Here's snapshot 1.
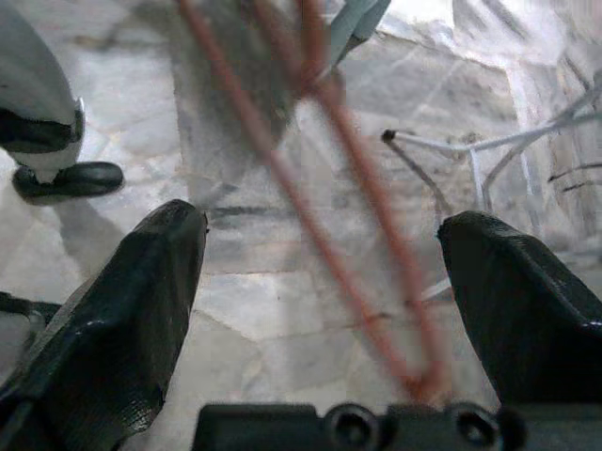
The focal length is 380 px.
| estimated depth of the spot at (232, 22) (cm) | 93.1 |
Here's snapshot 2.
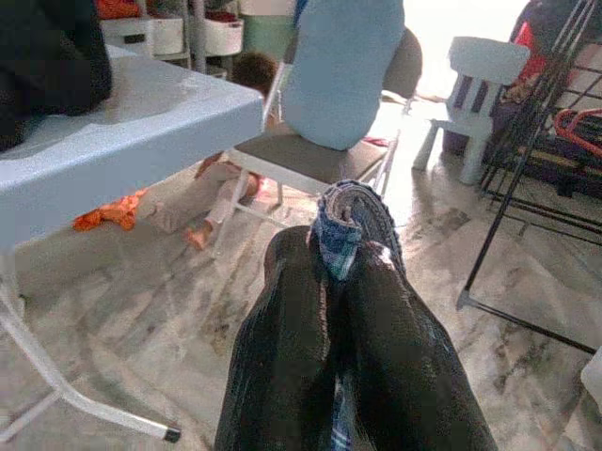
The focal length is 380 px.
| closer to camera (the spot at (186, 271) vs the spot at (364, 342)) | spot at (364, 342) |
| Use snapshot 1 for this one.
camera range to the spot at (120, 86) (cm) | 79.4 |
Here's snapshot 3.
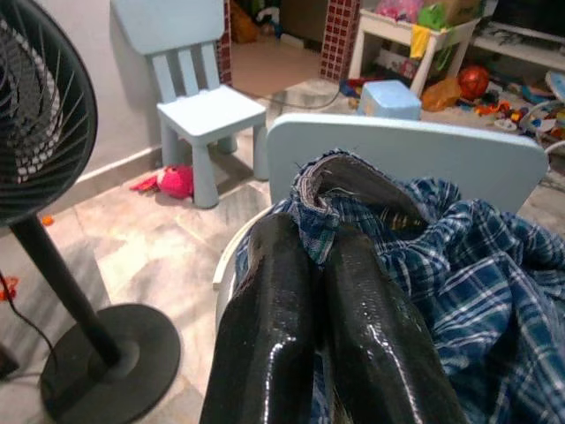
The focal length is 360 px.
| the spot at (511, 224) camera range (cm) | 17.9 |
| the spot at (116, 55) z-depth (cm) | 103.8 |
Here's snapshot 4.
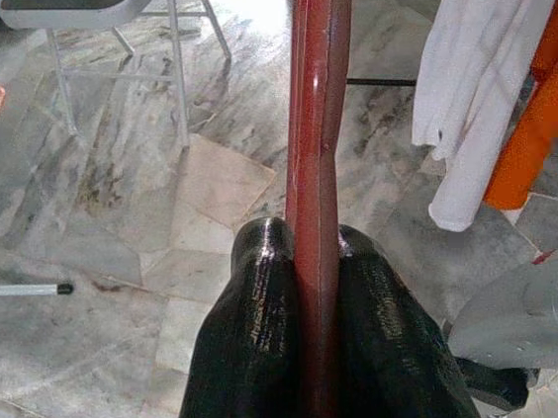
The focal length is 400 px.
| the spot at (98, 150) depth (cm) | 113.8 |
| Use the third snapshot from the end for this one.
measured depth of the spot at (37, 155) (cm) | 27.0 |
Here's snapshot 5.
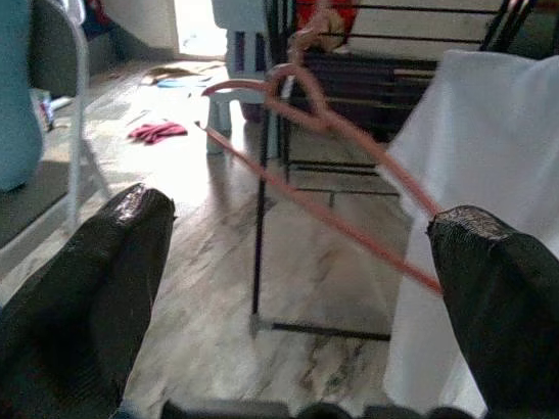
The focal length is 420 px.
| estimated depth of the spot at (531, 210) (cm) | 35.8 |
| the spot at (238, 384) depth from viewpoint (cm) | 84.4 |
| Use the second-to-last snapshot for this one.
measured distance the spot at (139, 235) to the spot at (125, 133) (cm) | 36.2 |
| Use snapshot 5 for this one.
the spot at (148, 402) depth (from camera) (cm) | 80.6 |
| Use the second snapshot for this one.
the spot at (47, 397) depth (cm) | 76.0 |
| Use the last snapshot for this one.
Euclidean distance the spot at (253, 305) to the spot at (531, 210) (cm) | 65.3 |
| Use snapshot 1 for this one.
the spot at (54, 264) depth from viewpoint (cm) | 68.0 |
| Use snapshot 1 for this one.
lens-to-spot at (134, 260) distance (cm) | 6.7 |
